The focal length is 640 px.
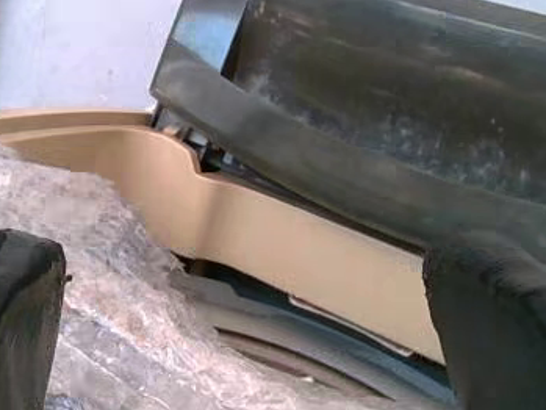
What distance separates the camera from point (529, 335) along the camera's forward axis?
0.243 ft

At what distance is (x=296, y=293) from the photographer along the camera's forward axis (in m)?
0.53

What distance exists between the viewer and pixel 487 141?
0.47 meters

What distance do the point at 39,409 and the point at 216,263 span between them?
463 mm

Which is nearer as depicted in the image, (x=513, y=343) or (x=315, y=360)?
(x=513, y=343)

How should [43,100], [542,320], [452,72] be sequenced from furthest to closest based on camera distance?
[43,100]
[452,72]
[542,320]

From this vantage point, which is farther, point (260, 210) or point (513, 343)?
point (260, 210)

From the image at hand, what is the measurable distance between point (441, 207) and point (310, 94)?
12.9cm

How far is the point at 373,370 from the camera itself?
513 mm

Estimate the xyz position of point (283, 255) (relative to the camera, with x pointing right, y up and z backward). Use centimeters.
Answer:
(0.8, -4.1, -51.8)

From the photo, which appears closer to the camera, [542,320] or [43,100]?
[542,320]

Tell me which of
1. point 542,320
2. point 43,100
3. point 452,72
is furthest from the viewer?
point 43,100

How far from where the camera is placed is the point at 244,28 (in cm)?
50.5

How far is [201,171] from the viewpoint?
516mm

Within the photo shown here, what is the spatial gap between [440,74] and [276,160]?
0.13 meters

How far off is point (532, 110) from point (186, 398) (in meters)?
0.38

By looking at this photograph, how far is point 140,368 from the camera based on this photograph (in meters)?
0.15

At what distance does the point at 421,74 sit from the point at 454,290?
40.3cm

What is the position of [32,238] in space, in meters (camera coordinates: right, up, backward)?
(-0.033, -0.005, -0.083)

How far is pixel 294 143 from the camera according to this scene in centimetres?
49.1

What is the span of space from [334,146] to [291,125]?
0.04m

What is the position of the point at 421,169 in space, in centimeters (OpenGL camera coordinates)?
(10.6, 2.5, -47.7)

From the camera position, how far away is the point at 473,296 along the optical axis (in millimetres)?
87
